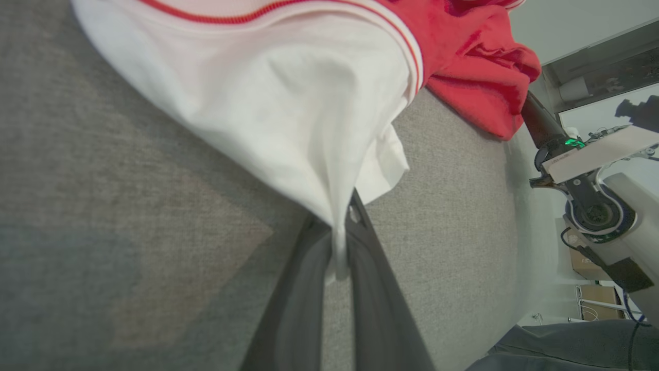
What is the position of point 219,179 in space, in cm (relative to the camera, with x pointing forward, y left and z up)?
(8.3, 3.7, -0.1)

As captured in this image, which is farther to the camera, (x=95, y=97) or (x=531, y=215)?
(x=531, y=215)

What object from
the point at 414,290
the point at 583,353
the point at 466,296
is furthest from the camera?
the point at 583,353

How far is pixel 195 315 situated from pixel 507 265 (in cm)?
29.0

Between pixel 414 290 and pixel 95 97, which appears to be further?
pixel 414 290

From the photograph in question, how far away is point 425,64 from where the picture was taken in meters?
0.126

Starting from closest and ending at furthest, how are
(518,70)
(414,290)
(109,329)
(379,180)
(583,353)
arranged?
(109,329), (379,180), (414,290), (518,70), (583,353)

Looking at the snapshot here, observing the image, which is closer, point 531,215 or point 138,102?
point 138,102

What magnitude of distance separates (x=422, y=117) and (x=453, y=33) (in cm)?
5.1

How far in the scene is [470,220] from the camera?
0.198 metres

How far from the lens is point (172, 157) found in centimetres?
7.5

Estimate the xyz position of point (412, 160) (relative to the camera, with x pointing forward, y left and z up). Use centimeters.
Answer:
(15.4, -5.1, 1.0)

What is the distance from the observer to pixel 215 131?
0.200 ft

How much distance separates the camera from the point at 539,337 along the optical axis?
25.21 inches

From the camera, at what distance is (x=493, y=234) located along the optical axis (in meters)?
0.230

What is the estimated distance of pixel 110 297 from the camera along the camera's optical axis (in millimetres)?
64

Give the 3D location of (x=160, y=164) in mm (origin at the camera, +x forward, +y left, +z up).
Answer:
(73, 50, 4)

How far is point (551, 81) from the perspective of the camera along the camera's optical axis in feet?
11.387

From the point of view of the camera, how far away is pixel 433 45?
0.129 meters

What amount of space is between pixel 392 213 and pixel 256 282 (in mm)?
80

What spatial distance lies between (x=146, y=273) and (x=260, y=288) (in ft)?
0.118

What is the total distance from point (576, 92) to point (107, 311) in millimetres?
4864

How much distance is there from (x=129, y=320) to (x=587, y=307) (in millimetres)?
3104
